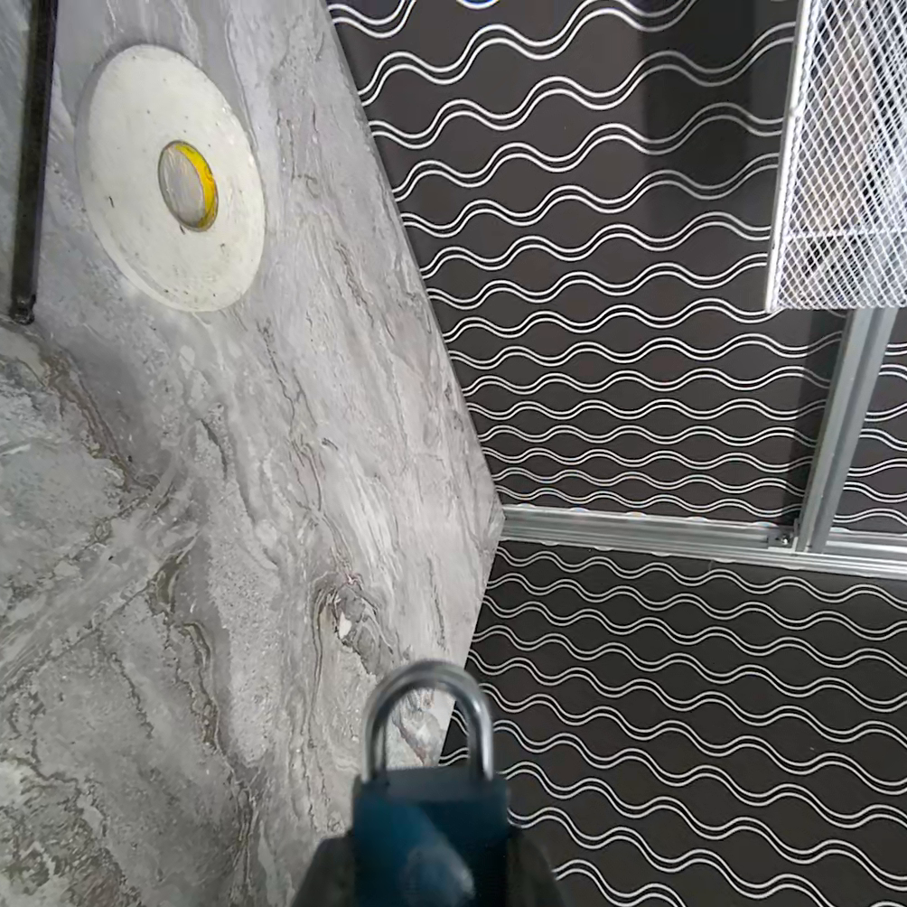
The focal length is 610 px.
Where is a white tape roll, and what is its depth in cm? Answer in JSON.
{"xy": [156, 133], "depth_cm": 30.7}
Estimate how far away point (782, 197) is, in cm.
35.7
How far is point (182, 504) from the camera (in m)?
0.350
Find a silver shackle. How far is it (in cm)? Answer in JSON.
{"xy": [422, 675], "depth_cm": 9.4}
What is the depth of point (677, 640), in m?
0.770
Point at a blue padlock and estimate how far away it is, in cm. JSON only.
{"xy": [427, 815], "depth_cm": 8.8}
